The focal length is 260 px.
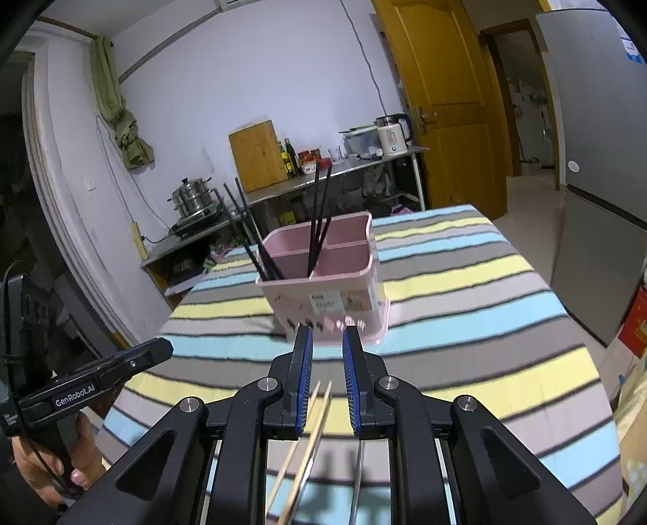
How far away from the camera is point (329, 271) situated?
0.320 meters

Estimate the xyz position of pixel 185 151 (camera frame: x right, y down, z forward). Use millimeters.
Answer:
(-950, -774, 1469)

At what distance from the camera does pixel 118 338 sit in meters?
1.076

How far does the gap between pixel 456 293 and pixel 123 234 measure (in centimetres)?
159.0

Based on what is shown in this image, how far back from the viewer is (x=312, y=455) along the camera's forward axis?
7.97 inches

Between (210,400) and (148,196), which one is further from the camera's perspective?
(148,196)

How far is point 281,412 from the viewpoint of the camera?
0.214ft

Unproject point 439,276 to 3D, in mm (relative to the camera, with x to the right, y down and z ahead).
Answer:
(182, 21, 373)

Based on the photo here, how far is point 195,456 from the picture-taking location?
4.6 centimetres

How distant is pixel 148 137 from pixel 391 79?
5.892 ft

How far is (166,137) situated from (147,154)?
18.0cm

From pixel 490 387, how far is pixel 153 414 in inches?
18.19

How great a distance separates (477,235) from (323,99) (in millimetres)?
1536

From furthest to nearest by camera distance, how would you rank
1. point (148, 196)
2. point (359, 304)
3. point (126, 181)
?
point (148, 196)
point (126, 181)
point (359, 304)

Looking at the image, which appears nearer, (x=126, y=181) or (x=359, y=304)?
(x=359, y=304)

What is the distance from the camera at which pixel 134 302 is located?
113.2 centimetres

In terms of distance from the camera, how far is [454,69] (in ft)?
3.912

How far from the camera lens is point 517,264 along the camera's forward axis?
0.319m

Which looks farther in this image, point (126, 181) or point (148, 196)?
point (148, 196)

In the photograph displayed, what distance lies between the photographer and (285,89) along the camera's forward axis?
56.18 inches

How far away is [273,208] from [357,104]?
95.0cm

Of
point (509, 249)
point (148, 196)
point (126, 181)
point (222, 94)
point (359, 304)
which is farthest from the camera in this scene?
point (148, 196)

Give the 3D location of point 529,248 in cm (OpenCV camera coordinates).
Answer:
(142.7, -11.1, 135.3)
